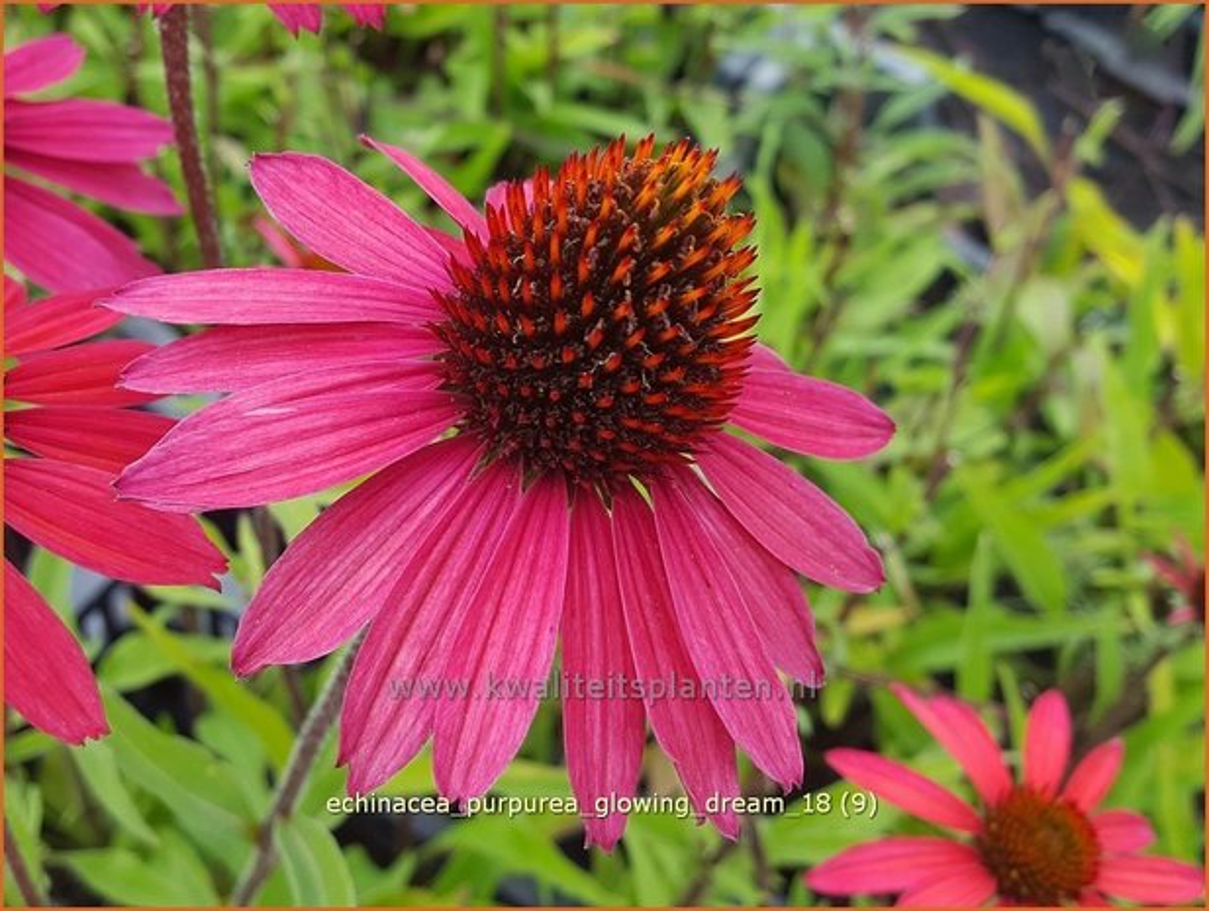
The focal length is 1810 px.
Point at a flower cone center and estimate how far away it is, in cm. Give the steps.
Location: (1039, 849)
Opposite edges: (988, 810), (1086, 886)
Apparent span = √((1086 − 988)² + (886 − 810)²) = 124 px
Real span ≈ 1.9 cm
Depth = focal length × real span ÷ apparent span = 1810 × 1.9 ÷ 124 = 27.7 cm
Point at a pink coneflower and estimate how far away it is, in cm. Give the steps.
Location: (518, 469)
Opposite edges: (142, 281), (818, 674)
Apparent span = √((818 − 142)² + (674 − 281)²) = 782 px
Real span ≈ 8.8 cm
Depth = focal length × real span ÷ apparent span = 1810 × 8.8 ÷ 782 = 20.4 cm
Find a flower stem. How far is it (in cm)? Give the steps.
Location: (189, 132)
Opposite edges: (169, 10), (210, 267)
Apparent span = √((210 − 169)² + (267 − 10)²) = 260 px
Real span ≈ 3.3 cm
Depth = focal length × real span ÷ apparent span = 1810 × 3.3 ÷ 260 = 23.0 cm
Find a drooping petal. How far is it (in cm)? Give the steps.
Location: (598, 671)
Opposite edges: (590, 494), (606, 847)
Apparent span = √((606 − 590)² + (847 − 494)²) = 353 px
Real span ≈ 3.9 cm
Depth = focal length × real span ÷ apparent span = 1810 × 3.9 ÷ 353 = 20.0 cm
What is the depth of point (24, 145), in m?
0.239
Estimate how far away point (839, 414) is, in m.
0.221
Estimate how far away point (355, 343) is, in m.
0.201
